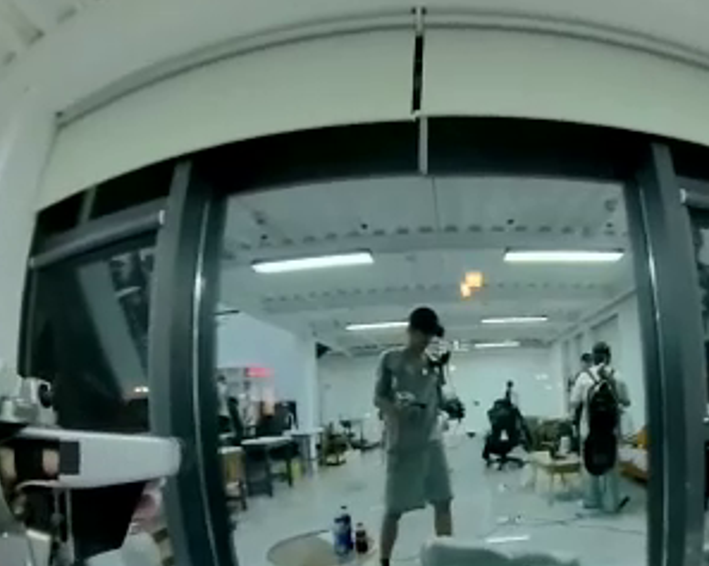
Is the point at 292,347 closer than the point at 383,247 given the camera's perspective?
No

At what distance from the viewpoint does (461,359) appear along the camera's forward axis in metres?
5.171

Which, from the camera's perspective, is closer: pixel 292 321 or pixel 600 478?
pixel 600 478

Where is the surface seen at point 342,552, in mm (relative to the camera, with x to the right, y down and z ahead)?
(-155, 1288, 1509)

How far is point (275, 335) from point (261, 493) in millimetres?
2341

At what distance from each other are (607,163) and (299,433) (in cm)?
526.2

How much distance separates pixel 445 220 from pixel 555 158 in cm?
221.0

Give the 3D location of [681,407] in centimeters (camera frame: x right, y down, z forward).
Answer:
(96.2, 32.1, 73.4)

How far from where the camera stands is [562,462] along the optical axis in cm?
304.5

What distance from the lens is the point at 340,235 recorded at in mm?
3977

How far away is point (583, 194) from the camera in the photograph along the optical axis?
2.737m

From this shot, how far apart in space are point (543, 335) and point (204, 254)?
4.873m

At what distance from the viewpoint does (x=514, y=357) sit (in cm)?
495.7

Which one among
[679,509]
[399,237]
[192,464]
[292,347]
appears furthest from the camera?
[292,347]

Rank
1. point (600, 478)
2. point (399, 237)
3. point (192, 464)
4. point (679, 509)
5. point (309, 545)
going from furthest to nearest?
point (399, 237)
point (600, 478)
point (309, 545)
point (192, 464)
point (679, 509)

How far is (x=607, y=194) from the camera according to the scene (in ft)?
8.731

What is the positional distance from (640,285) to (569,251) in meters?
2.204

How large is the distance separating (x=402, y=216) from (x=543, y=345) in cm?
309.5

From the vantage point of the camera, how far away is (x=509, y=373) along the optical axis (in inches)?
192.48

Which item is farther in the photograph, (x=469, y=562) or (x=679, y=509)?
(x=469, y=562)

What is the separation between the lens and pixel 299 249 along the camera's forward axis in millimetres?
4112

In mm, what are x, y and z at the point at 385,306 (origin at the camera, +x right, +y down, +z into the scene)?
(446, 342, 5486)

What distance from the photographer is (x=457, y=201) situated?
10.463 ft
